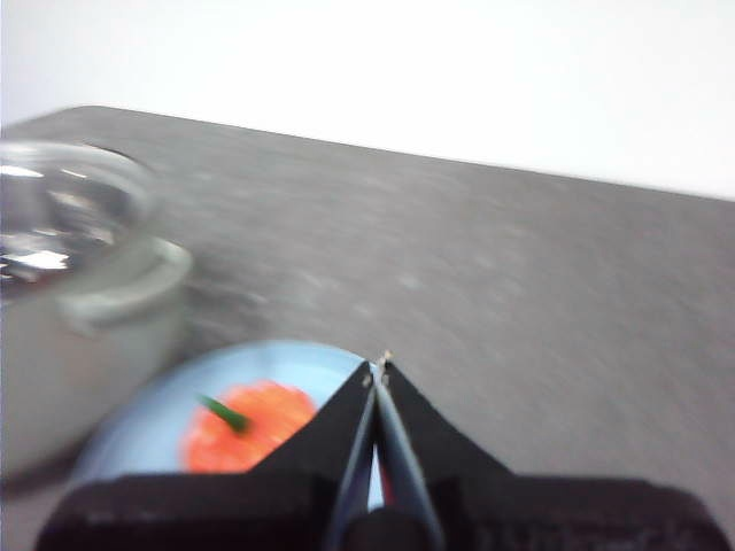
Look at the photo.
The spot at [131, 242] has a depth from the camera of 30.5 cm.
Between the spot at [567, 419] and the spot at [131, 242], the distance is 30.9 cm.
distance from the spot at [45, 234] to the spot at [657, 113] is roughly 68.3 cm
